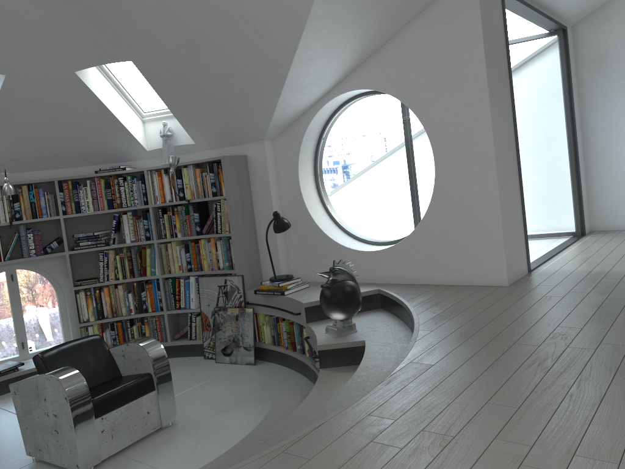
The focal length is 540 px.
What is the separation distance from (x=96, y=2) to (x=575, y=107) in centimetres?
522

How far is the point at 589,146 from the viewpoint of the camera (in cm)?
647

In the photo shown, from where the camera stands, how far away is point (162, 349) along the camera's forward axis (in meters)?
4.07

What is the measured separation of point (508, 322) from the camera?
10.8 feet

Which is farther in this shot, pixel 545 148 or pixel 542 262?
pixel 545 148

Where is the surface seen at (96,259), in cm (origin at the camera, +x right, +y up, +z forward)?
(-239, -45, 600)

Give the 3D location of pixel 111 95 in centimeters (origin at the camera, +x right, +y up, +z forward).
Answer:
(-199, 121, 535)

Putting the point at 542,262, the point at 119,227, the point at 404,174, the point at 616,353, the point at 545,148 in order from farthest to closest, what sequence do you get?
the point at 545,148, the point at 404,174, the point at 119,227, the point at 542,262, the point at 616,353

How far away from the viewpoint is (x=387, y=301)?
456 centimetres

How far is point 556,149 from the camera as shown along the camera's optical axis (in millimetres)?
26376

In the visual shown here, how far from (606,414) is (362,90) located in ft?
11.7

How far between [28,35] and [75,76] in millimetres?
534

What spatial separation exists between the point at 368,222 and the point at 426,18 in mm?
21034

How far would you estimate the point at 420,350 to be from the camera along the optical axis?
297cm

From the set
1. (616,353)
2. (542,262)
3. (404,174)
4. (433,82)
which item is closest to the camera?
(616,353)

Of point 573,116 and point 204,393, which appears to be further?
point 573,116

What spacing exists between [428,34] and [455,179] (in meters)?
1.19

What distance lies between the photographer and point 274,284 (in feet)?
16.5

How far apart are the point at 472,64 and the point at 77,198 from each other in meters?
4.10

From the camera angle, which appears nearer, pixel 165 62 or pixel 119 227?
pixel 165 62

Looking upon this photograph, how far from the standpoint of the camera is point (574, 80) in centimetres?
635

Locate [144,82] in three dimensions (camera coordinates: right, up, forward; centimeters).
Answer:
(-584, 474, 1885)

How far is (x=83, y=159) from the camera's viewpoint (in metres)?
5.87
